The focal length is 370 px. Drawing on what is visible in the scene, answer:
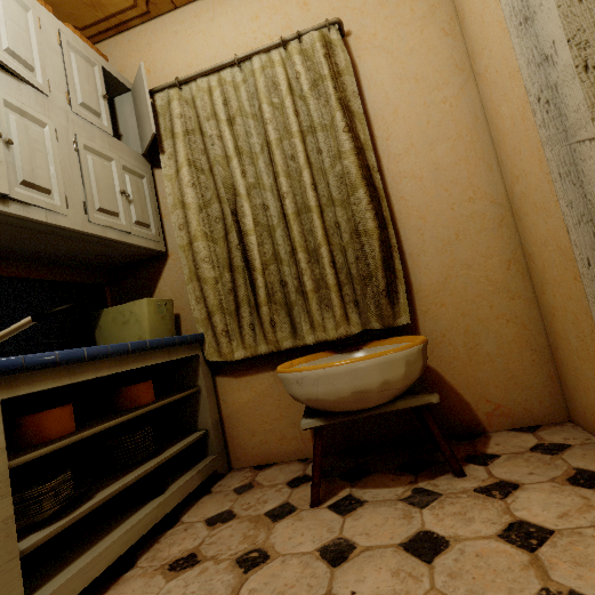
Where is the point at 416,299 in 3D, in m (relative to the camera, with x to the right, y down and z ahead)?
(0.64, 0.01, 1.95)

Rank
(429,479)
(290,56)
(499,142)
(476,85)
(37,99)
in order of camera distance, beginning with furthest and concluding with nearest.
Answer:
(290,56) > (476,85) > (499,142) > (37,99) > (429,479)

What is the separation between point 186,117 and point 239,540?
2.22 m

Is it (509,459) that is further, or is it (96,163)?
(96,163)

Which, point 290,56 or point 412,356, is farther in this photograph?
point 290,56

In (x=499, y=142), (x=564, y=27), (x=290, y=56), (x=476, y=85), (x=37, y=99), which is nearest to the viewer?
(x=564, y=27)

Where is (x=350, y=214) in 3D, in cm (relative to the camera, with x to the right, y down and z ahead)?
(28, -44, 191)

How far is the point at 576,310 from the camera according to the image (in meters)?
1.43

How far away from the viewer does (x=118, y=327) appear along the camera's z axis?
1988 millimetres

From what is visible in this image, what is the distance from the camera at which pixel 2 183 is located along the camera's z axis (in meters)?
1.35

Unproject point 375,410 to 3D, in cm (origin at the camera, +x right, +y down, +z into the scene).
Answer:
(32, 46, 148)

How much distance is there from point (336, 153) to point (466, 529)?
1.73m

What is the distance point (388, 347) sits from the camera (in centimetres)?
190

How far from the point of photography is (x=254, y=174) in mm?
2108

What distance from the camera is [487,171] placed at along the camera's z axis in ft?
6.14

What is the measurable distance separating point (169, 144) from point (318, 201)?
1013 millimetres

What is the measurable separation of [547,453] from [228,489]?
1.47 m

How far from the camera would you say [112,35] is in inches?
98.6

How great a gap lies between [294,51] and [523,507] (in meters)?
2.38

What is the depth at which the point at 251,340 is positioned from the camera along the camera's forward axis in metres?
2.11

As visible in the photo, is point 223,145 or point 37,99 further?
point 223,145

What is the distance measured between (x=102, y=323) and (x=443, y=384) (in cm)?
185

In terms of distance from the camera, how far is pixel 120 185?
2.00 metres
